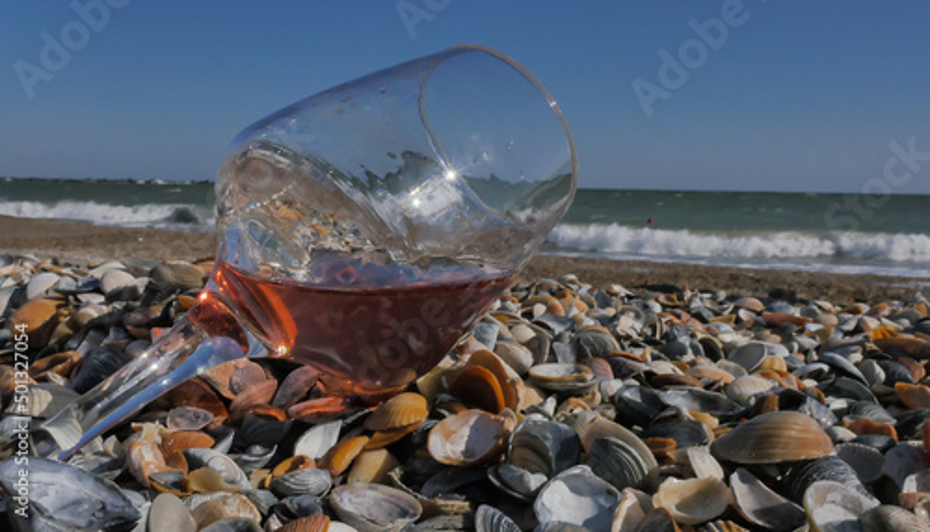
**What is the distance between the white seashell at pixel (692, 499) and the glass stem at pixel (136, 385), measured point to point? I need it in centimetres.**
Estimated: 16 cm.

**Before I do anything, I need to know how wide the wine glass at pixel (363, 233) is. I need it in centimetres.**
About 8 cm across.

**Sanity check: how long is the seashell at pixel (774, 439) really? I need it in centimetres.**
I make the seashell at pixel (774, 439) about 4 cm.

